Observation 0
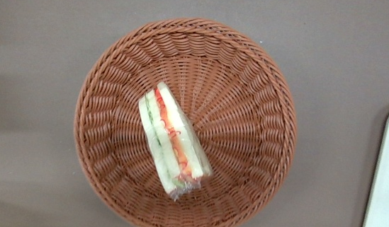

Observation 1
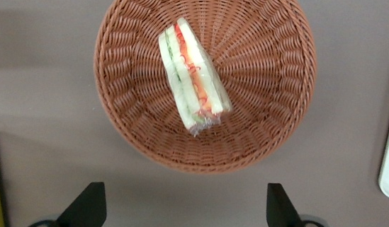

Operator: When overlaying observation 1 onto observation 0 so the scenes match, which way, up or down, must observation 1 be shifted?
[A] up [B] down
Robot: B
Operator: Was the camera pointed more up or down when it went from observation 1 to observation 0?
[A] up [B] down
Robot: A
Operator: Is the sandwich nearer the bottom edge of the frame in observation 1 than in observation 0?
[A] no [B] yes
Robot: A
